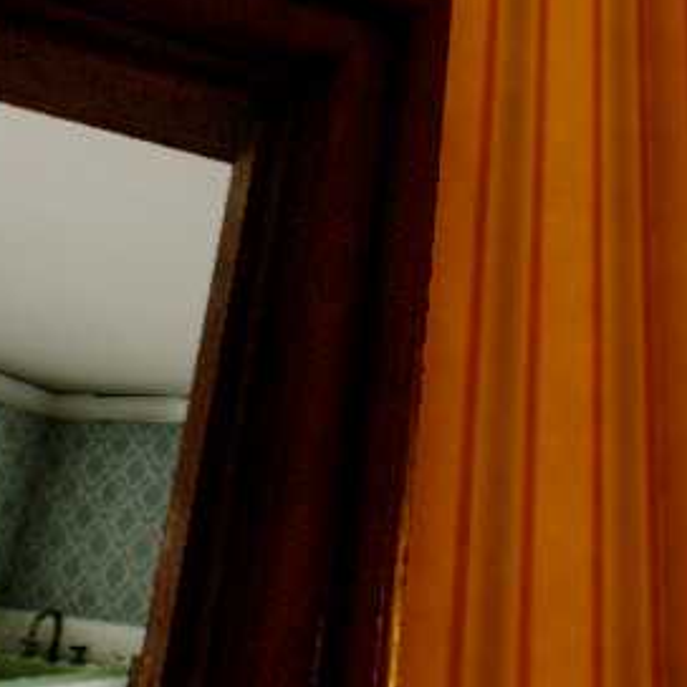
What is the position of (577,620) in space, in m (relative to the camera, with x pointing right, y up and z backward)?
(0.31, -0.35, -1.07)

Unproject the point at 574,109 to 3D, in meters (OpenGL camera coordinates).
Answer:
(0.38, 0.39, -1.27)

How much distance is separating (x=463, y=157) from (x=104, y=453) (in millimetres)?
7624

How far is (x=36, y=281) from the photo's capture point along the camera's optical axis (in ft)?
16.5

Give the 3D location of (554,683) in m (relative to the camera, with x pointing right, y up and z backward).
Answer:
(0.27, -0.42, -1.04)

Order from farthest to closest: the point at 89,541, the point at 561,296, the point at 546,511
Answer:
the point at 89,541, the point at 561,296, the point at 546,511

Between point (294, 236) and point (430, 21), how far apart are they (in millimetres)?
343

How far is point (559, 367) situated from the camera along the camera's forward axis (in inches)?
45.1

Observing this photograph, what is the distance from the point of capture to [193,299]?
502 centimetres

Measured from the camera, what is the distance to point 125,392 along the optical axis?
817 cm

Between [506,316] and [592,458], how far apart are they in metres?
0.23

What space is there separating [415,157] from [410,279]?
0.16 m

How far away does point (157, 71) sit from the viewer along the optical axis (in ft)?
3.24

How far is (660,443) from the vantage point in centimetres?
117

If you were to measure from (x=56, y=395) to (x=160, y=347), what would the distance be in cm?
270

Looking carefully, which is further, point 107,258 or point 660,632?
point 107,258

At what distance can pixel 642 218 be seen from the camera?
1262 mm

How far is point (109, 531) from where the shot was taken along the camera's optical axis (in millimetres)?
7993

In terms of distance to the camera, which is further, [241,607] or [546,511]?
[546,511]

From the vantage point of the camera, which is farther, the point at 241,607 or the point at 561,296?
the point at 561,296

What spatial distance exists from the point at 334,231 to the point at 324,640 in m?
0.44

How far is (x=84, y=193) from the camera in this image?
3680 millimetres

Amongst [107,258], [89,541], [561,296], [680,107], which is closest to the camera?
[561,296]
